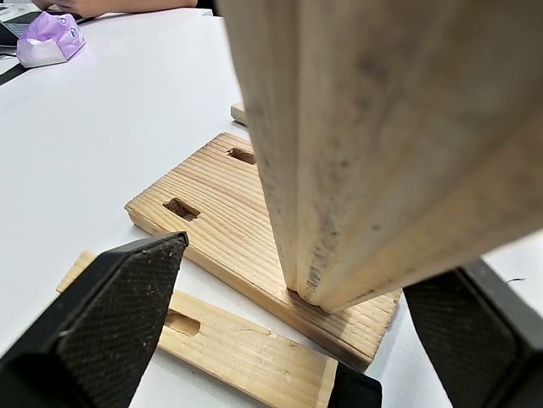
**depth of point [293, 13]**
~4.0 cm

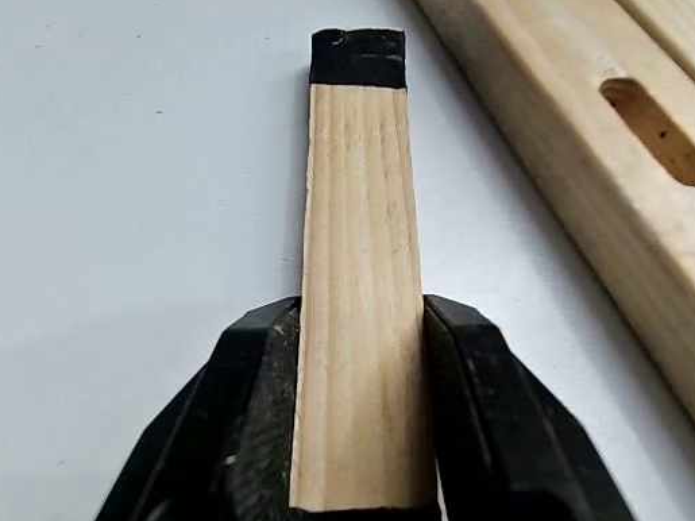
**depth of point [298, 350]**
~8.5 cm

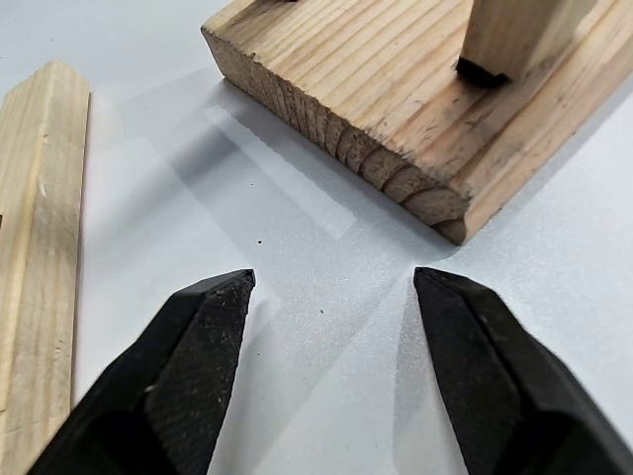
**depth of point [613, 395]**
~8.0 cm

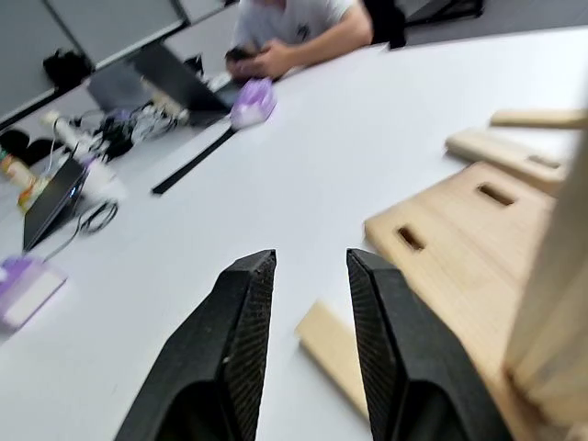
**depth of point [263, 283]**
~8.4 cm

